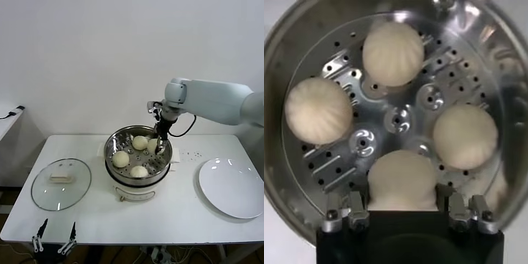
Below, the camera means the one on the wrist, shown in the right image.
Estimate, in the real 3D scene, the distance from the others near x=318, y=111 to the steamer near x=267, y=122. Roughly is fine. Tell me briefly. Approximately 0.06 m.
Could you tell me whether the others near x=318, y=111 would fit into a gap 0.042 m wide? Return a boolean. False
